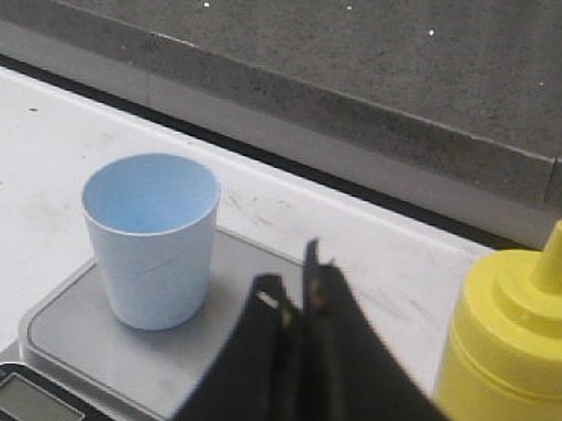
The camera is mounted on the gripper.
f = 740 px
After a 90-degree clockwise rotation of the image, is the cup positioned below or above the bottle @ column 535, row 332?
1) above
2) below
1
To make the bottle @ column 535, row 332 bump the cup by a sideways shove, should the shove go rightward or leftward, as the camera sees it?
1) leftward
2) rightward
1
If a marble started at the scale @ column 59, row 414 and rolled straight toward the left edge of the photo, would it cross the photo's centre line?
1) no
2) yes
1
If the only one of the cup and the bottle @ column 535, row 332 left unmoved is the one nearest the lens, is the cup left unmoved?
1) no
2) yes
1
